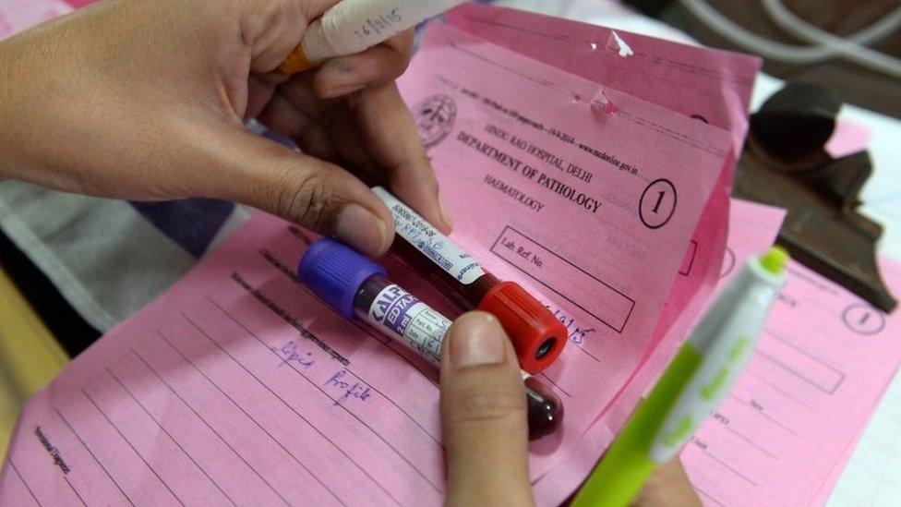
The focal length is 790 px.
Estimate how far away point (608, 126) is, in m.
0.20
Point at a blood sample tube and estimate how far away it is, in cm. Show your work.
Position in the image: (401, 316)
Edges: (305, 253), (559, 421)
Size in pixels = √((559 − 305)² + (421 − 253)²) = 305 px
True size ≈ 7.6 cm
Depth = focal length × true size / size in pixels = 790 × 7.6 / 305 = 19.7 cm
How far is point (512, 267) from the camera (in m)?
0.21
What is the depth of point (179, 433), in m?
0.19
